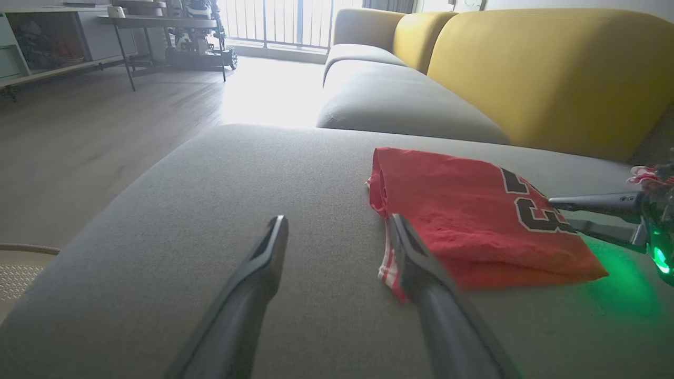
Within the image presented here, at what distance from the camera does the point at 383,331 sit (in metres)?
0.20

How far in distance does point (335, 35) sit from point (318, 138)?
2.80m

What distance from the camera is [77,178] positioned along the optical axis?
97.5cm

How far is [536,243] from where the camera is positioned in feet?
0.82

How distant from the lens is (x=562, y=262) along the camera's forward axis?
241 mm

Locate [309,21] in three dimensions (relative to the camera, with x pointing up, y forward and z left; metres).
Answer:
(2.517, 3.569, 0.404)

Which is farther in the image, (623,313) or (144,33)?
(144,33)

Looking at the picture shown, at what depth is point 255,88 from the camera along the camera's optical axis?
225.3 centimetres

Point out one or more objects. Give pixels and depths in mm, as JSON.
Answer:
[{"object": "striped hem", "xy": [387, 268], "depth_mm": 238}, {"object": "yellow backrest", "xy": [526, 68], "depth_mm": 769}]

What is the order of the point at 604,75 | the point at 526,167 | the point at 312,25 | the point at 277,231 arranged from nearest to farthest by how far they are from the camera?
the point at 277,231 → the point at 526,167 → the point at 604,75 → the point at 312,25

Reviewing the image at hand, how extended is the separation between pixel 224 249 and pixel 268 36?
4.23 m

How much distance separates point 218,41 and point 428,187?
3.50m

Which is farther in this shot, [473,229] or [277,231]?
[473,229]

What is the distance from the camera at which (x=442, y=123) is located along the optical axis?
73.1cm

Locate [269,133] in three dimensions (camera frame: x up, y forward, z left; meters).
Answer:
(0.125, 0.479, 0.128)

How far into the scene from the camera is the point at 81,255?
238 mm

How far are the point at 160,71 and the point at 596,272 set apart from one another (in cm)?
318.2

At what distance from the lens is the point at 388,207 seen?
269mm
